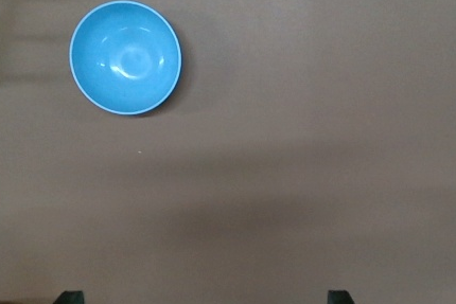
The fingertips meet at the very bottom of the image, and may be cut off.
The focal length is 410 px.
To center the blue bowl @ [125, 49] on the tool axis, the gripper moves 12.9 centimeters to the left and 15.2 centimeters up.
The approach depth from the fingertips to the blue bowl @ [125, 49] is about 37.7 centimeters.
